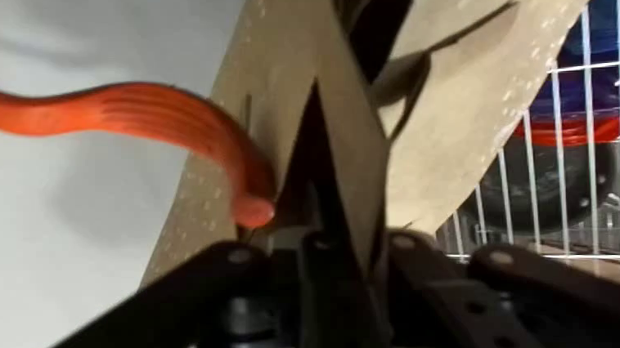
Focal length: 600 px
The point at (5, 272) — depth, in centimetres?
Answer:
56.3 cm.
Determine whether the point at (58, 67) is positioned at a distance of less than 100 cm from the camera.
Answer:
Yes.
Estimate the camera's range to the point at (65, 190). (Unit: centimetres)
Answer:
64.7 cm.
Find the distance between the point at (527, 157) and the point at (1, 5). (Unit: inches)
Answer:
29.1 in.
